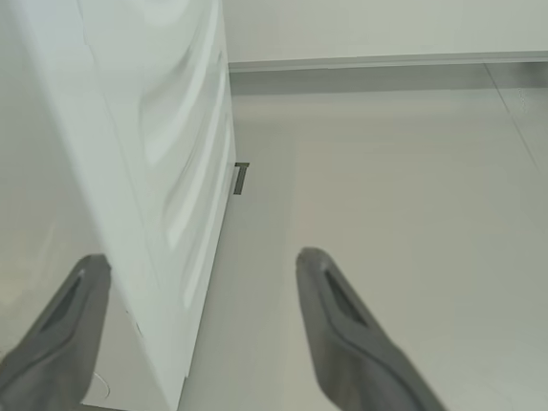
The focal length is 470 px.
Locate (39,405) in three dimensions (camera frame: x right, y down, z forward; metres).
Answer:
(-0.034, 0.030, 0.065)

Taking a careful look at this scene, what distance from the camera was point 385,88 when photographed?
88.8 centimetres

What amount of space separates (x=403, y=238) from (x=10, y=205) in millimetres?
492

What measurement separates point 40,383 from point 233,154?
2.211 feet

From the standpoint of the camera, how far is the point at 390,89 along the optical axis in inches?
34.95

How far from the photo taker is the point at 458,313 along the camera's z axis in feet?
1.785

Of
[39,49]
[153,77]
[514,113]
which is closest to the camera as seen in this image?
[39,49]

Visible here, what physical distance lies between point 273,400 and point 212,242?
0.662ft

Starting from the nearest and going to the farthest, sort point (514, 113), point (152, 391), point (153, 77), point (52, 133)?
point (52, 133) → point (153, 77) → point (152, 391) → point (514, 113)

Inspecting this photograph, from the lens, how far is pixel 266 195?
0.693 meters

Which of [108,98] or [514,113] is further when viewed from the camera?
[514,113]

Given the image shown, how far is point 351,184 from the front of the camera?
706 mm

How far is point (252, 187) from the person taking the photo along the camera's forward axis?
2.320ft

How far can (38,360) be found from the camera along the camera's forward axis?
6.8cm

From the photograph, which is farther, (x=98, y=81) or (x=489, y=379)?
(x=489, y=379)

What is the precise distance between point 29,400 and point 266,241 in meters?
0.566

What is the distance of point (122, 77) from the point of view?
0.283m

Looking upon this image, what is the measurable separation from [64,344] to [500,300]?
567mm

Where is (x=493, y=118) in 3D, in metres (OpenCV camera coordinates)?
(0.352, -0.143, 0.811)

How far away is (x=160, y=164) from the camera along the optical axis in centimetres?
36.6

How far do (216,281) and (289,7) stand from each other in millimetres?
438

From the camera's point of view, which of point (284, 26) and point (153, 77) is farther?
point (284, 26)

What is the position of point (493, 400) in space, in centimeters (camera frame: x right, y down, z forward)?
(20.7, 18.5, 47.4)
